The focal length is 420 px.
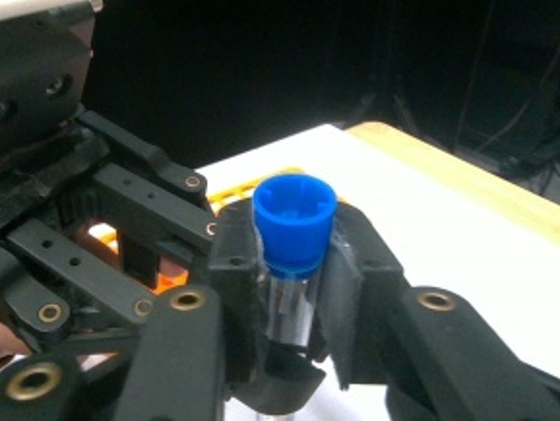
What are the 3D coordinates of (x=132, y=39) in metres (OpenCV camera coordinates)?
(-0.340, -0.393, 0.945)

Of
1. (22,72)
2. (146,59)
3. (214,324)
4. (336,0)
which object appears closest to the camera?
(214,324)

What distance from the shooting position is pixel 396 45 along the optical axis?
4.992ft

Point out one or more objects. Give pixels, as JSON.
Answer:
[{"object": "blue cap", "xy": [295, 222]}]

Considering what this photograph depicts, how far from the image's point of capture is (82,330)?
10.8 centimetres

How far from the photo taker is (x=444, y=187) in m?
0.502

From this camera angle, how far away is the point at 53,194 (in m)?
0.131

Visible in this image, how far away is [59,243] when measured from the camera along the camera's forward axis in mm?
119

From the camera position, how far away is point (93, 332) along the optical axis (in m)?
0.106

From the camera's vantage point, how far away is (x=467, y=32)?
1.394 m

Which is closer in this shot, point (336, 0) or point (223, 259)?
point (223, 259)

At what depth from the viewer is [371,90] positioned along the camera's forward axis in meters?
1.610

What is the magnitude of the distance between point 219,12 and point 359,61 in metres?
0.661

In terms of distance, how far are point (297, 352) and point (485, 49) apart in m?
1.546

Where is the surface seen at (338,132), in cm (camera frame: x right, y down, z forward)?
(8.2, -11.2, 61.7)

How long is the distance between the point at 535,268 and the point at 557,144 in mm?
1536

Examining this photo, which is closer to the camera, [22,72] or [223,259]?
[223,259]

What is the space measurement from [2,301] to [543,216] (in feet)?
1.717
